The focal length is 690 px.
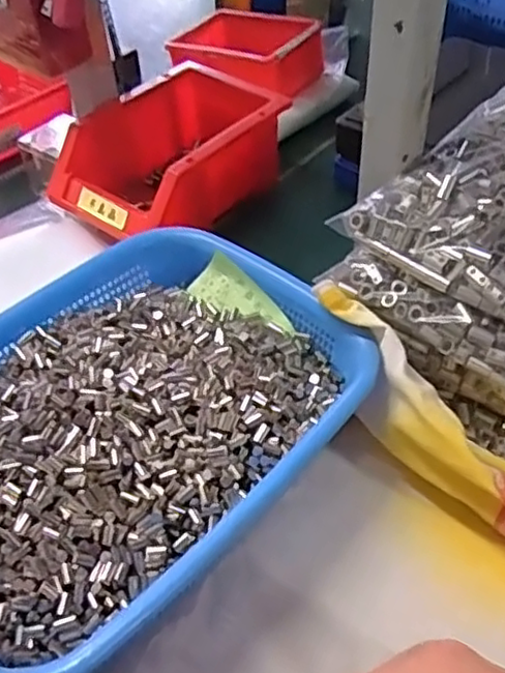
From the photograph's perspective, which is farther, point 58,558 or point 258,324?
point 258,324

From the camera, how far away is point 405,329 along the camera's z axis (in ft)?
1.39

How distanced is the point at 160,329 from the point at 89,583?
0.17m

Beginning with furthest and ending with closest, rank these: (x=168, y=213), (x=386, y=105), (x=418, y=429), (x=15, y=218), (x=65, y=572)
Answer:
1. (x=15, y=218)
2. (x=168, y=213)
3. (x=386, y=105)
4. (x=418, y=429)
5. (x=65, y=572)

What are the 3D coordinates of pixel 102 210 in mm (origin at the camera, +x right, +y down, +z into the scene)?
(-120, -100, 575)

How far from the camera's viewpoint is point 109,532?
0.35 m

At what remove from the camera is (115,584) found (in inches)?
13.43

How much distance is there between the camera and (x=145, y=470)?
370 millimetres

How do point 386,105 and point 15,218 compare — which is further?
point 15,218

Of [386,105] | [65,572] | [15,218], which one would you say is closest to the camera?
[65,572]

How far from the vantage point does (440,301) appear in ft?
1.31

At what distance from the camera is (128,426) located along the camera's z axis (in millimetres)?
385

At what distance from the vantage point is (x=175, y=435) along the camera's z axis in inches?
15.22

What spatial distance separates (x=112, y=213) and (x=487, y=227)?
1.006ft

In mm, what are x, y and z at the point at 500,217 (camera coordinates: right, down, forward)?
(142, -67, 393)

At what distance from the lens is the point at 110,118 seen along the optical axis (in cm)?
61.3

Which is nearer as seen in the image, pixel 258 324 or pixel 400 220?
pixel 400 220

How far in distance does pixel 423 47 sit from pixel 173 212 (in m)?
0.23

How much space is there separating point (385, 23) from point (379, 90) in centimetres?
3.9

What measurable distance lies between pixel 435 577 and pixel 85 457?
0.673 feet

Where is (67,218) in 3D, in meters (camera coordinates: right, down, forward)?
(-0.156, -0.098, 0.606)

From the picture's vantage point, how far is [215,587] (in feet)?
1.25

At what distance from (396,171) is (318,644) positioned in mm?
286
